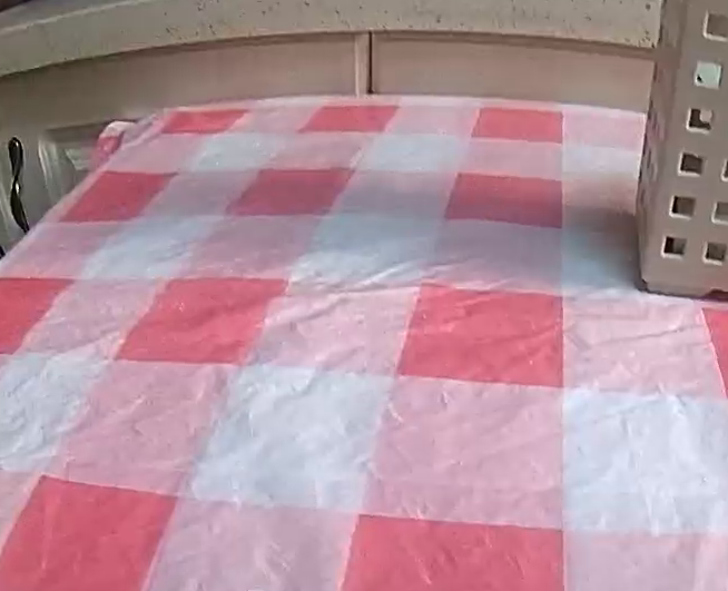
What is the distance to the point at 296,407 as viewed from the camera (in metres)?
0.22

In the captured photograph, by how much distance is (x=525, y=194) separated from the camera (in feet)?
1.13

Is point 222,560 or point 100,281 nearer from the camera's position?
point 222,560

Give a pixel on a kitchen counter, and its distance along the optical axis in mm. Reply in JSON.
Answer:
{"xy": [218, 12], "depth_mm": 468}

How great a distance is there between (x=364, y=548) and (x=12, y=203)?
58.5 cm

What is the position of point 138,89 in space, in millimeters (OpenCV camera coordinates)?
(-193, -170, 531)

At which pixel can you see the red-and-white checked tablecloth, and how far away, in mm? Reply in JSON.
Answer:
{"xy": [240, 391], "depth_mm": 231}

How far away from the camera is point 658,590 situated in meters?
0.15

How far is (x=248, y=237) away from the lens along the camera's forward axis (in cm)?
32.6

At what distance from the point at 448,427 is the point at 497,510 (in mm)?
35

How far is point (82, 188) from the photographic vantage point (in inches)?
16.02

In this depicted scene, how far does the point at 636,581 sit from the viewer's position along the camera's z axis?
0.15m

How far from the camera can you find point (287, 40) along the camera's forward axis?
48.3cm

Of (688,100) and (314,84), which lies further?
(314,84)

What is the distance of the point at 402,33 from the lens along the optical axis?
466 millimetres

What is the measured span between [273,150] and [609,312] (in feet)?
0.80

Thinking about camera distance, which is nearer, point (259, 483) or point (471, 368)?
point (259, 483)

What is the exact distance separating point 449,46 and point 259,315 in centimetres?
28.1

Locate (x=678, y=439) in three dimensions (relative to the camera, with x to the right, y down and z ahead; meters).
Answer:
(0.096, 0.043, 0.192)
